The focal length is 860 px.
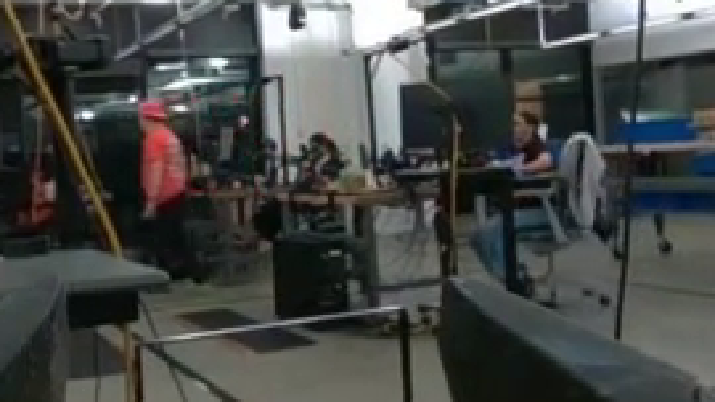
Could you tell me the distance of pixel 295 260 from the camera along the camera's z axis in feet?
15.800

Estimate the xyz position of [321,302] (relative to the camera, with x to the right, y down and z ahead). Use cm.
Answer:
(-21.8, 55.1, 475.3)

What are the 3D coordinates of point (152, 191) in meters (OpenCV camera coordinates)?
(-1.254, -0.054, 5.104)

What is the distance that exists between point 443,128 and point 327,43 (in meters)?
1.038

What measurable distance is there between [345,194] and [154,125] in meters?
1.276

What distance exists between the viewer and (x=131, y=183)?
16.708 feet

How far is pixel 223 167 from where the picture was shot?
17.560 ft

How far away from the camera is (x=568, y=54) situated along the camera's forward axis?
556.1 centimetres

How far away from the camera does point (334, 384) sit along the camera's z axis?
11.550ft

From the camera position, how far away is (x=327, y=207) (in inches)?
198.10

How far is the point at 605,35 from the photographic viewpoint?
558.7 cm

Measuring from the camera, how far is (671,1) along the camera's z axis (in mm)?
5760

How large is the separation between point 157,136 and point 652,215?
3.327 metres

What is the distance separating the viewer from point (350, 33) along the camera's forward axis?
545.5 centimetres

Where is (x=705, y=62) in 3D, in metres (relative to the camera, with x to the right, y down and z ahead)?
(2.009, -0.834, 5.555)
